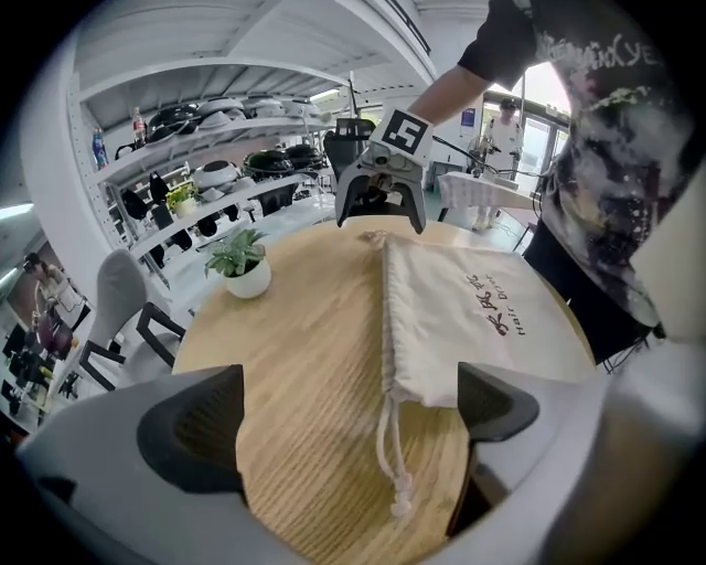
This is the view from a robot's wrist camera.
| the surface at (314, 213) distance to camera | 158.7 cm |
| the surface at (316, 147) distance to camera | 122.7 cm |
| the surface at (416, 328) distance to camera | 15.8 cm |
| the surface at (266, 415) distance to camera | 10.6 cm |
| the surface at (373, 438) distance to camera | 9.7 cm |
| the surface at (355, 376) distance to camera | 13.3 cm |
